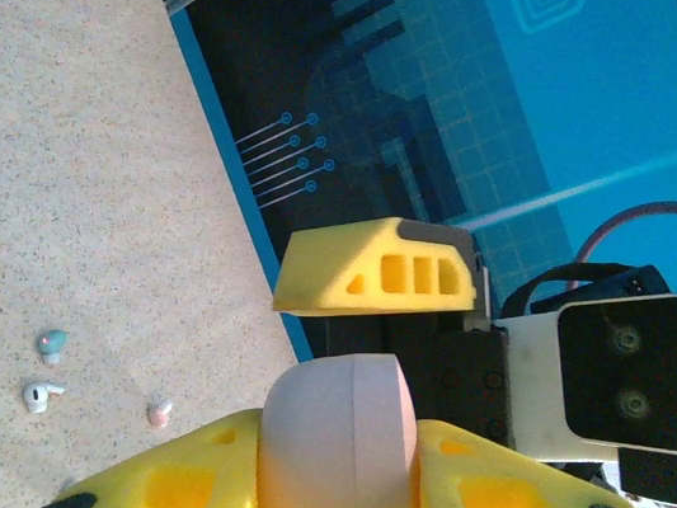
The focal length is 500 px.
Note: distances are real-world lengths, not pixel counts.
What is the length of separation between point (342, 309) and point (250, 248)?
60.7 centimetres

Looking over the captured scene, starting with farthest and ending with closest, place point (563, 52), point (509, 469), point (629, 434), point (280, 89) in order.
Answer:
point (280, 89) > point (563, 52) > point (629, 434) > point (509, 469)

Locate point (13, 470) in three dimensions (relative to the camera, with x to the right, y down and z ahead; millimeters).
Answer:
(-226, 151, 335)

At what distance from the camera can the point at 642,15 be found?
0.588 metres

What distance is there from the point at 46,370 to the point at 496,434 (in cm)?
36.0

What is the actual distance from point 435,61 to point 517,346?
584mm

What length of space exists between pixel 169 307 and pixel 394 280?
0.442 m

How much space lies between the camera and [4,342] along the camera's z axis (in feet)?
1.179

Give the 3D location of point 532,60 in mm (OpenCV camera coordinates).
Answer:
(248, -247, 634)

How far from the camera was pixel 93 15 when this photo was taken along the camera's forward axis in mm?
571

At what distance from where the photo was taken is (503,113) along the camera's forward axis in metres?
0.654

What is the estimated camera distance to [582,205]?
2.091 ft

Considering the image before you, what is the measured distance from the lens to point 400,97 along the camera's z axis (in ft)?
2.281

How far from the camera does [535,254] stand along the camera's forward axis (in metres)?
0.666

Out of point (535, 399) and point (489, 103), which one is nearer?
point (535, 399)

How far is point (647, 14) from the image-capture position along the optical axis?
586mm

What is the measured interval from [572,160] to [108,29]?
0.593m

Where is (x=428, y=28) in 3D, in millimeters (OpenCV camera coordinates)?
(122, -304, 671)

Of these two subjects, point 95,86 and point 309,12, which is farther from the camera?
point 309,12

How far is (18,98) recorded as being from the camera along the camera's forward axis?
442mm

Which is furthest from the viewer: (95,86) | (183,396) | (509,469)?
(95,86)

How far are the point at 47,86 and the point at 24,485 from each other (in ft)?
1.174

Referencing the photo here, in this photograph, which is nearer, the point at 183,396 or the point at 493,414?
the point at 493,414
